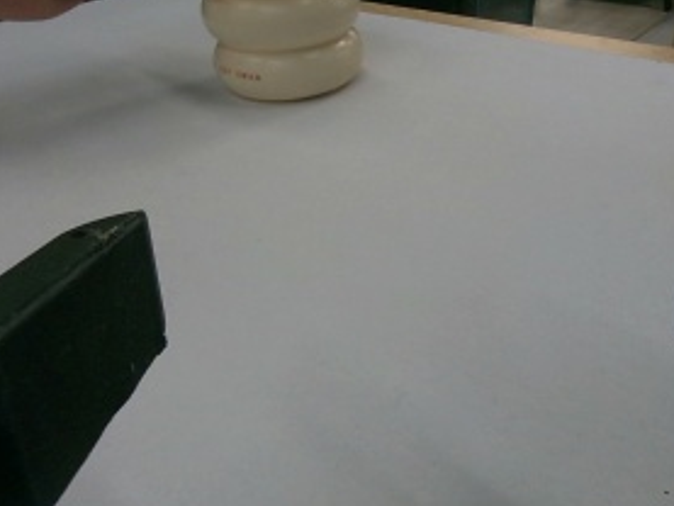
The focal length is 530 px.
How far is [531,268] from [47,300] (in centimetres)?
17.1

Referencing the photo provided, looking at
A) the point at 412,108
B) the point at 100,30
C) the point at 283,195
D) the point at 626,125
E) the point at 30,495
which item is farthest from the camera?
the point at 100,30

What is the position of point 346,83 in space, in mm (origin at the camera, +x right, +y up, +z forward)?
(8, 119, 368)

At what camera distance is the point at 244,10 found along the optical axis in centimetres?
31.2

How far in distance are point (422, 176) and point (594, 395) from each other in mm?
140

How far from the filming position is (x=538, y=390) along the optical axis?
0.156 m

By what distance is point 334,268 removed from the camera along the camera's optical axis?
21.1 cm

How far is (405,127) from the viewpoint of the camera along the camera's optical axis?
0.999 feet

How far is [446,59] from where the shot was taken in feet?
1.281

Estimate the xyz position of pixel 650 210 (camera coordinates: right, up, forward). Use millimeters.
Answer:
(137, 18, 218)

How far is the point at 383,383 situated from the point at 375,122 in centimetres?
18.9

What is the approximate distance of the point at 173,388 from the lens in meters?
0.174

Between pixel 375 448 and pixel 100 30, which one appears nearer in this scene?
pixel 375 448

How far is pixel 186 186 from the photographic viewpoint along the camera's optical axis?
0.276 metres

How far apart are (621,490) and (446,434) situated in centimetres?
4.7

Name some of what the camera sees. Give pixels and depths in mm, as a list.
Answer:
- pot (285, 20): 312 mm

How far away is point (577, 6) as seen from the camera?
2883 mm
